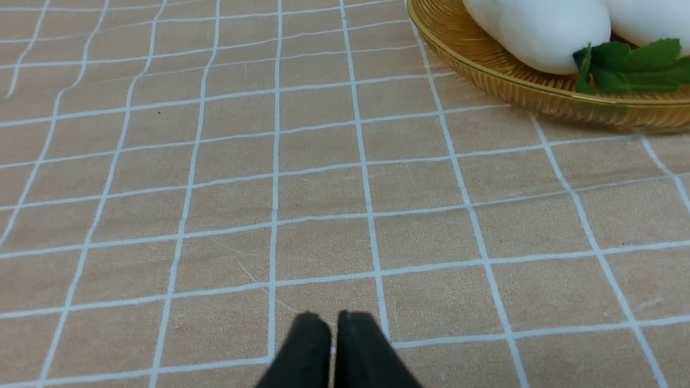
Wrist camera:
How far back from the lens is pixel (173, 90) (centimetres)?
42.4 cm
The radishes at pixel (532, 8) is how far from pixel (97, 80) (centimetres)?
28.8 cm
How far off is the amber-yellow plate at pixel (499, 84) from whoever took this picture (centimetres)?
34.2 cm
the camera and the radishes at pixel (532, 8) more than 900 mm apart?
no
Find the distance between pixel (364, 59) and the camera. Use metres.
0.429 m
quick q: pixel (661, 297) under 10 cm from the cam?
no
